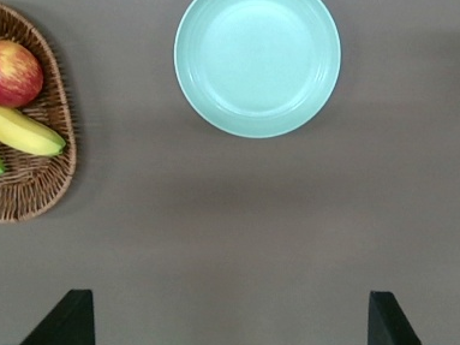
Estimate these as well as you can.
- Lateral shift needed to align the end effector with the mint-green plate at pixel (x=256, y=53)?
- right: 0.3 cm
- Report the depth value at the mint-green plate.
- 57.2 cm
- What vertical offset, in the gripper frame, lies between the mint-green plate and the gripper's approach axis?
- up: 11.4 cm
